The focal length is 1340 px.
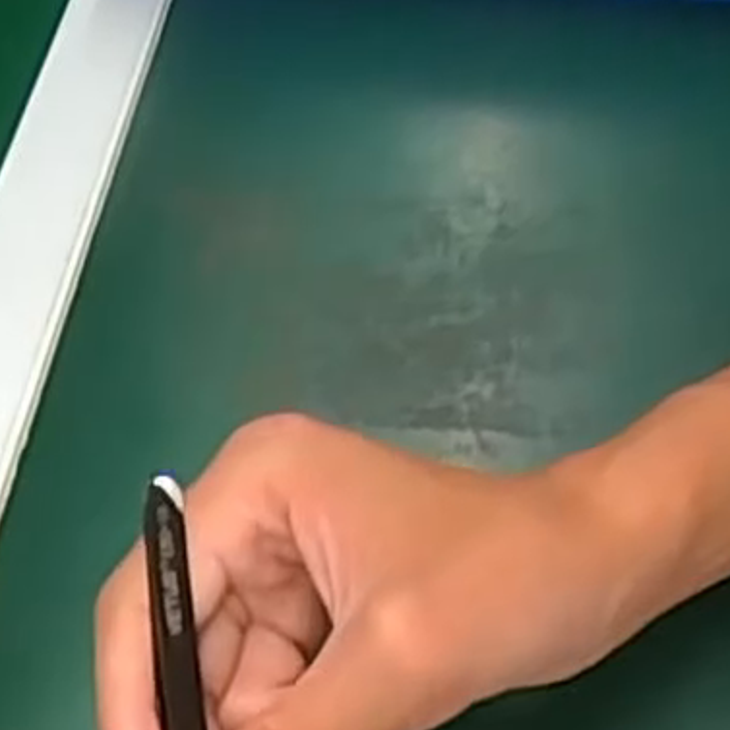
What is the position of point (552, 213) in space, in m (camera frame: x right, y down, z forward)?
(0.069, -0.055, 0.484)

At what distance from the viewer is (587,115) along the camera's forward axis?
1.699 feet

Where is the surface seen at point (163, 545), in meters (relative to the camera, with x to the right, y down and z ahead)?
(-0.044, 0.039, 0.300)

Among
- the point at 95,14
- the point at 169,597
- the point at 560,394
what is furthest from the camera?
the point at 95,14

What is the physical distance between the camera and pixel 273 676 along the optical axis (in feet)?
1.046

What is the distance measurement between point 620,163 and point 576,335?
89mm

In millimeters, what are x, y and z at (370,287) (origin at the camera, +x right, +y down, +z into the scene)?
(2, -27, 462)

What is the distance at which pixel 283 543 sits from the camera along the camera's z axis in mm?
312

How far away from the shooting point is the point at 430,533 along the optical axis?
30.0 centimetres

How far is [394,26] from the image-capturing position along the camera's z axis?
538 millimetres

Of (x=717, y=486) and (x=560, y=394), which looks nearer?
(x=717, y=486)

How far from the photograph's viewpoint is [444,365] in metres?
0.443

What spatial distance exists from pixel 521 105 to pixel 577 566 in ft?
0.855

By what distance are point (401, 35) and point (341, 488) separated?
28.0 centimetres

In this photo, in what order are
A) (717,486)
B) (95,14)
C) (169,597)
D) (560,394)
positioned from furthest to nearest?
(95,14)
(560,394)
(717,486)
(169,597)

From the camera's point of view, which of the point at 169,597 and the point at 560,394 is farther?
the point at 560,394

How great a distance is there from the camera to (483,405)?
435mm

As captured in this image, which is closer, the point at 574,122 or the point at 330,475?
the point at 330,475

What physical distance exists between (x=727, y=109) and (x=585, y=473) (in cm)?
24.4

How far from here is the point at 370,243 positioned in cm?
47.3

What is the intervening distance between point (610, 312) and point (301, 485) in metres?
0.186

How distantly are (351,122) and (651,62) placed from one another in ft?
0.414

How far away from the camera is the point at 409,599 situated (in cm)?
28.7
